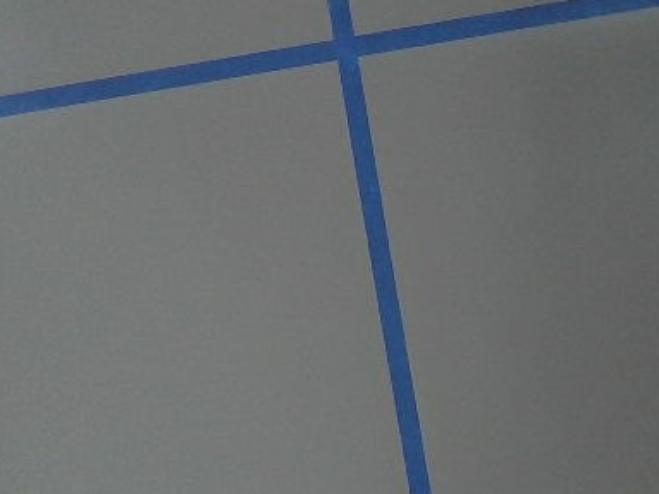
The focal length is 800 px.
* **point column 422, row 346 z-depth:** 37.8 cm
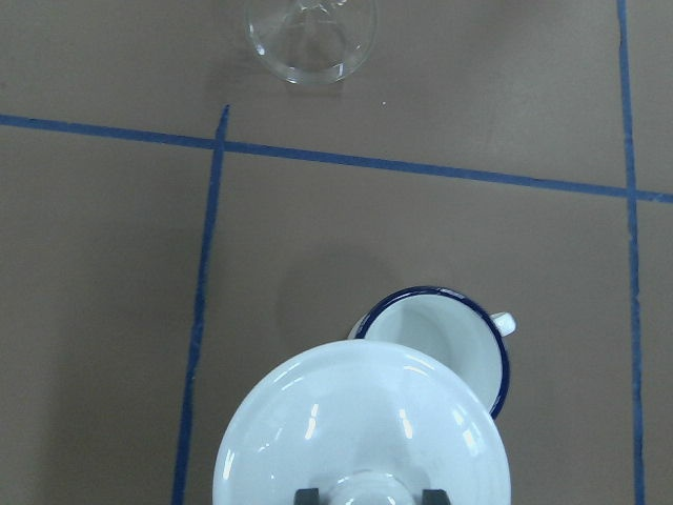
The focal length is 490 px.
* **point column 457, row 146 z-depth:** 46.4 cm
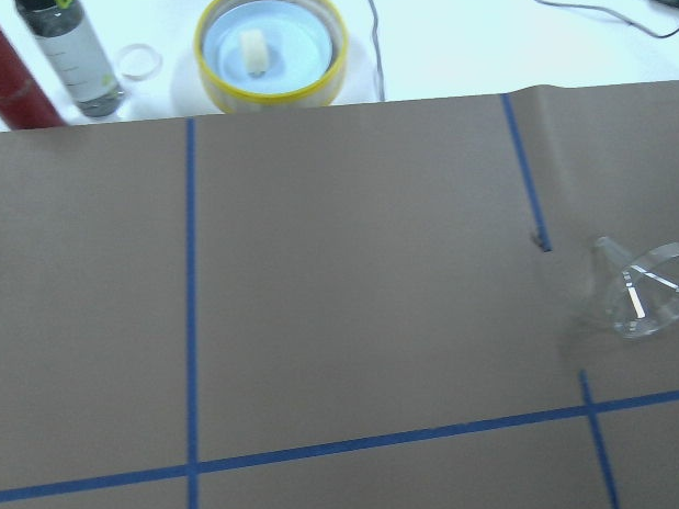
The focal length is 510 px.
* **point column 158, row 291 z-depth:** 54.2 cm
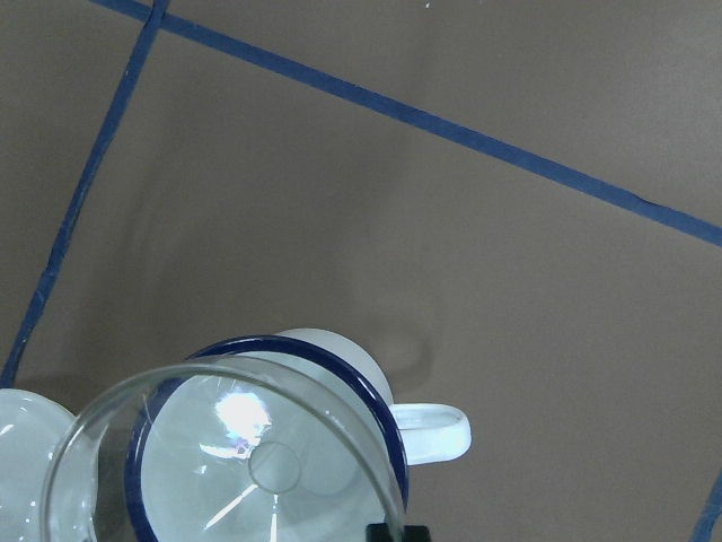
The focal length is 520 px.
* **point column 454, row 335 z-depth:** 29.2 cm
